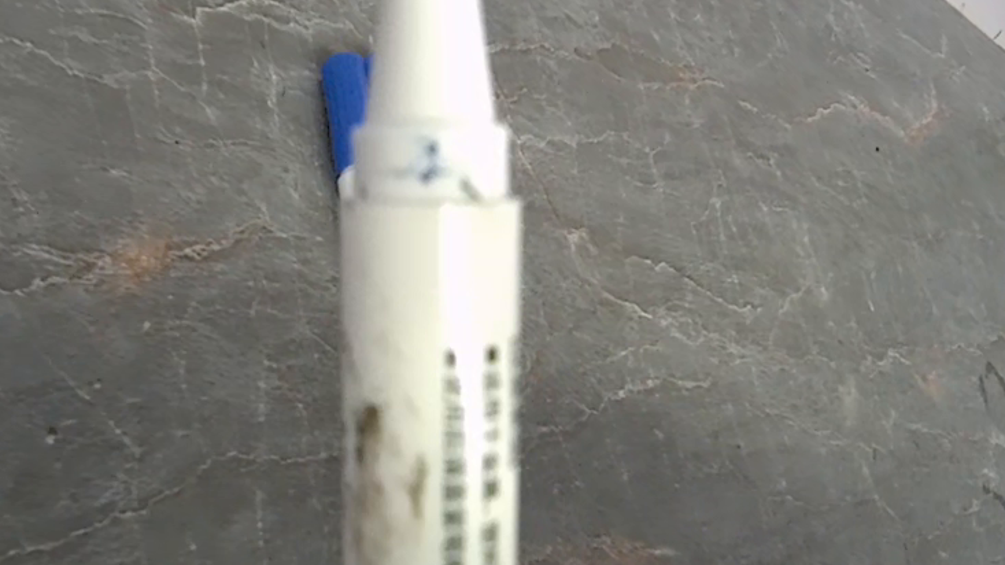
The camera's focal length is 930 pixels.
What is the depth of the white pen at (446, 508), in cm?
6.6
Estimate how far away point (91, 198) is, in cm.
21.9
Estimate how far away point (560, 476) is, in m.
0.28
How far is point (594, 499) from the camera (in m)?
0.28
